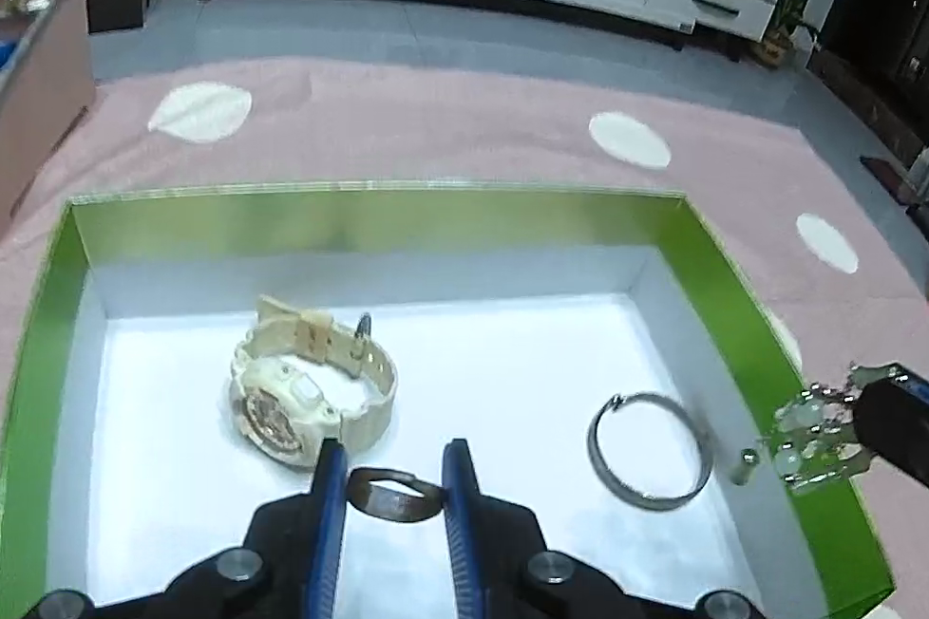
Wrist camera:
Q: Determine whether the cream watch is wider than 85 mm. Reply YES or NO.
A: NO
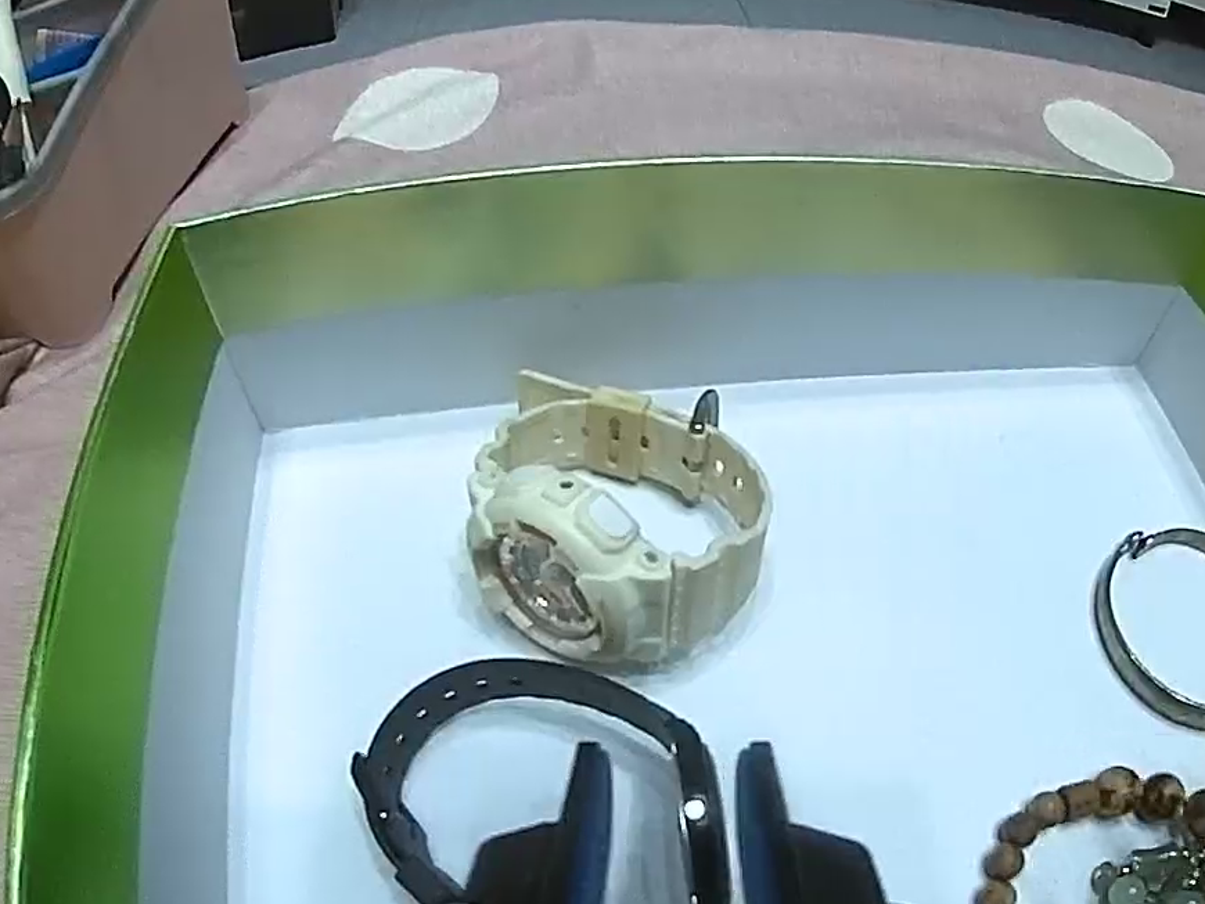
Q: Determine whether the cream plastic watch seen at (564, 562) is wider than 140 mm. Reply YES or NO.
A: NO
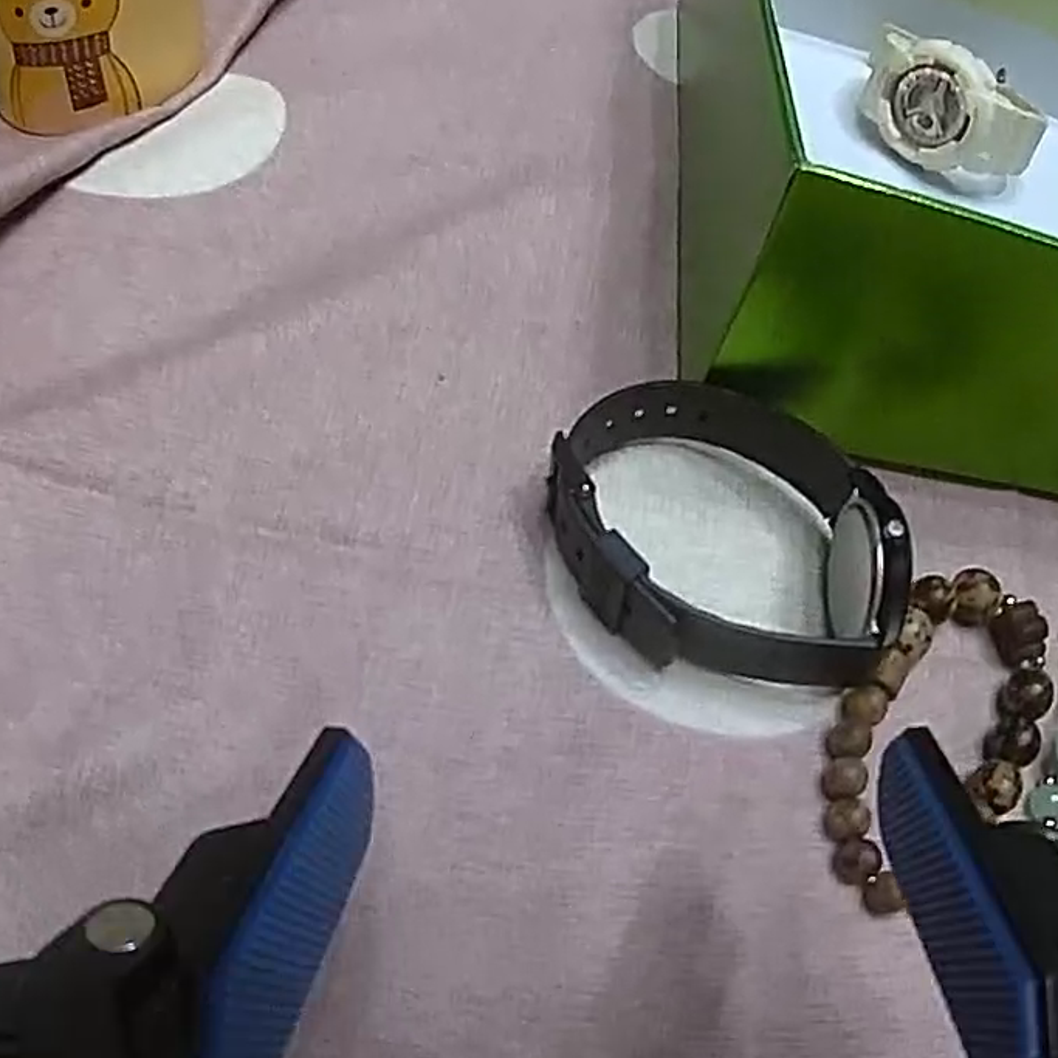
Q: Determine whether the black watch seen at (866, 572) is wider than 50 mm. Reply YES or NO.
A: YES
